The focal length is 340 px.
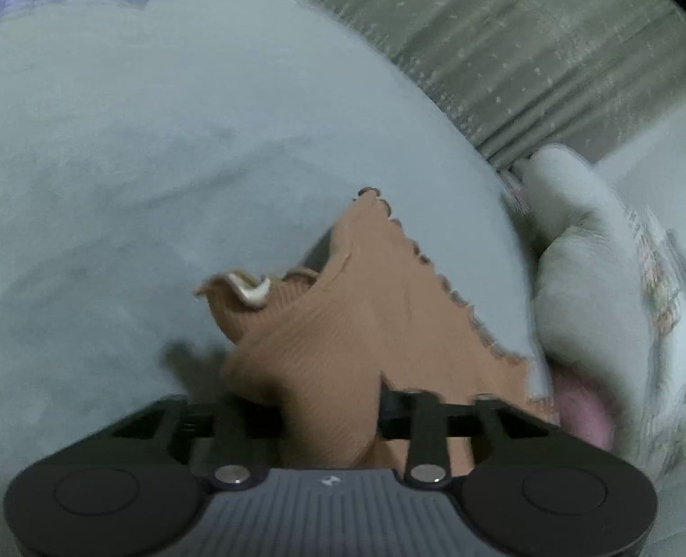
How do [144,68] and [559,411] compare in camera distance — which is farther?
[559,411]

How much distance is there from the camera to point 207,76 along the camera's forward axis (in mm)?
265

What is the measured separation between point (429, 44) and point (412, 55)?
13.3 cm

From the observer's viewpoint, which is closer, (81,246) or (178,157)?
(81,246)

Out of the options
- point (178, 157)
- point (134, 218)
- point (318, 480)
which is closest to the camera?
point (318, 480)

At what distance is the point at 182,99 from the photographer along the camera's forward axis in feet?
0.73

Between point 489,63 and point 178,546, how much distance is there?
2.25 meters

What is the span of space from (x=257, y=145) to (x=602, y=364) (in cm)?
54.9

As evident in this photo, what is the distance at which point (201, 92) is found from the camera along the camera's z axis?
0.24 meters

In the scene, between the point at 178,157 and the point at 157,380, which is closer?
the point at 157,380

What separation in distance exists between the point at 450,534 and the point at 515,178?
2.25 meters

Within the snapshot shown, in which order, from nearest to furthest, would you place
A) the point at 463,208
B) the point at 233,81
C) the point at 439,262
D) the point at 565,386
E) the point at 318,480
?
the point at 318,480
the point at 233,81
the point at 439,262
the point at 565,386
the point at 463,208

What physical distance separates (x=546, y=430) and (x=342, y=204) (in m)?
0.25

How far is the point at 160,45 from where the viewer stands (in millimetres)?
246

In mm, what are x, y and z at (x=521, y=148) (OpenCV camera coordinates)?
(1177, -870, 1859)

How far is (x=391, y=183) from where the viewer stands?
0.38 m

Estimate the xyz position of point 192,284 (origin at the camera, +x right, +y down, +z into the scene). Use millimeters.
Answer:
(-76, 2, 157)

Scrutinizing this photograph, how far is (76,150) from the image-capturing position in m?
0.14

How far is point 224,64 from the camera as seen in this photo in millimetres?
297

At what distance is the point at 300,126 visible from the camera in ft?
1.04

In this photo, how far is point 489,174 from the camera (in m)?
1.01

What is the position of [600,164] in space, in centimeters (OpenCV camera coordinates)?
(180.1, -82.3, 172.0)

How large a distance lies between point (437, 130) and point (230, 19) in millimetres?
571
